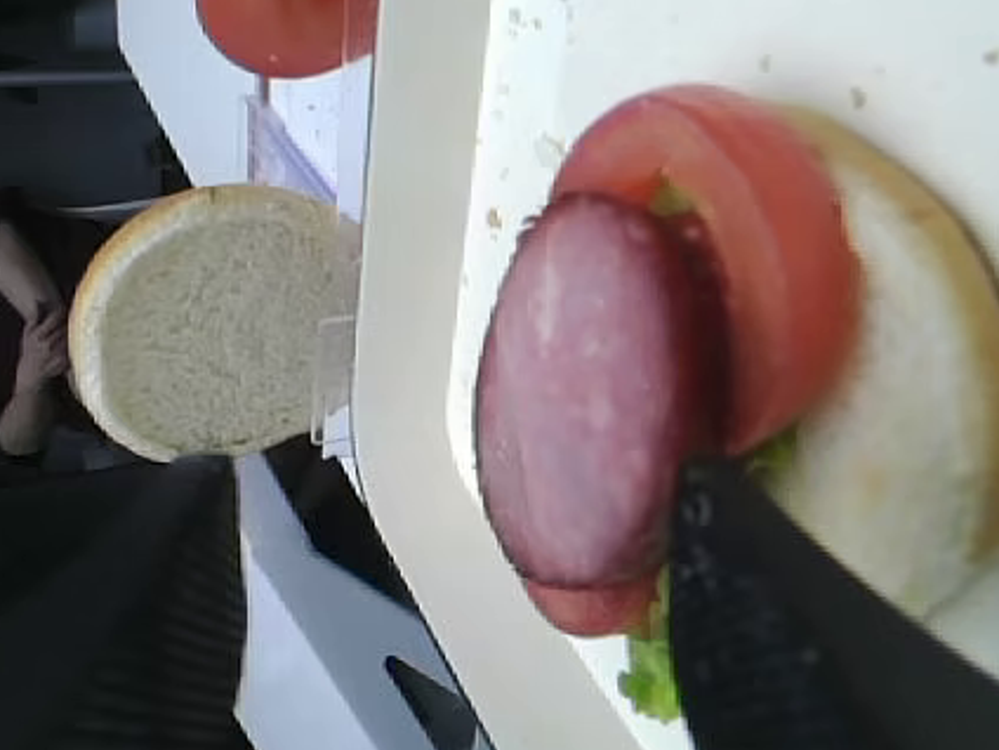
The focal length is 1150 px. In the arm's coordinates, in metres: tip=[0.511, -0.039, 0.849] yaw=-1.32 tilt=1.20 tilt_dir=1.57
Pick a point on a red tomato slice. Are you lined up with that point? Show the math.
Red tomato slice: pixel (764, 196)
Going straight down, the gripper lands at: (885, 475)
Error right in the picture ≈ -0.011 m
Error up in the picture ≈ 0.033 m
Picture right, in the arm's axes = (cos(yaw), sin(yaw)) = (cos(-1.32), sin(-1.32)) = (0.248, -0.969)
Picture up, in the arm's axes = (-sin(yaw), cos(yaw)) = (0.969, 0.248)
Move = error right × picture right + error up × picture up = -0.011 × (0.248, -0.969) + 0.033 × (0.969, 0.248) = (0.029, 0.019) m
New position = tip + move = (0.511, -0.039) + (0.029, 0.019) = (0.540, -0.020) m
Length of the move = √(0.029² + 0.019²) = 0.035 m
Lined up (within 0.02 m)? 0.035 ≥ 0.02, so no
